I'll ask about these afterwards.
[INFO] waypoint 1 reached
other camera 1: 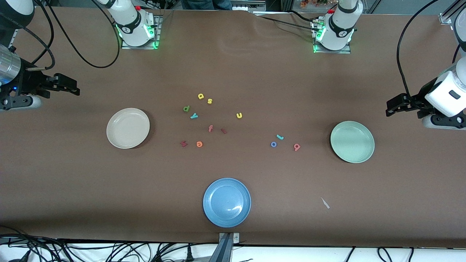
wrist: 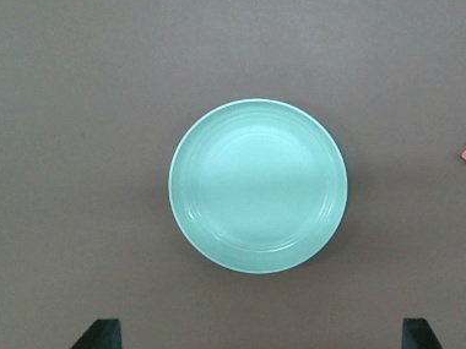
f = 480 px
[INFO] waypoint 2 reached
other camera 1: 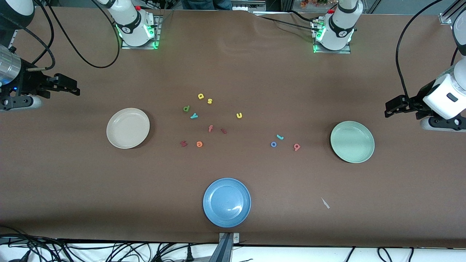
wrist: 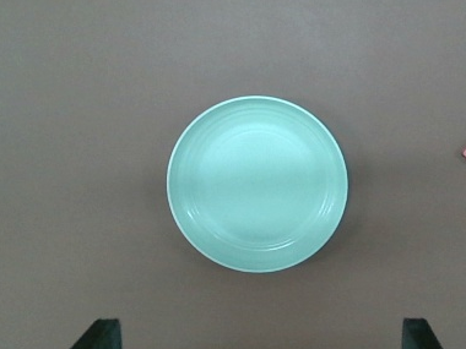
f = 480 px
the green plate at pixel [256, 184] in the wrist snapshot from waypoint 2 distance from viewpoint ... 545mm
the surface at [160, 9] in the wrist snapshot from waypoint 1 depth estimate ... 535mm
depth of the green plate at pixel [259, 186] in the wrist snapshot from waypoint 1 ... 552mm
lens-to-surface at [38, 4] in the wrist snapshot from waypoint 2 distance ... 543mm
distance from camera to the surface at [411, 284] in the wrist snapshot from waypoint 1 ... 551mm
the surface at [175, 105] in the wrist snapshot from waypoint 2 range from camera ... 545mm
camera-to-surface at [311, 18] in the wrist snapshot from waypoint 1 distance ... 515mm
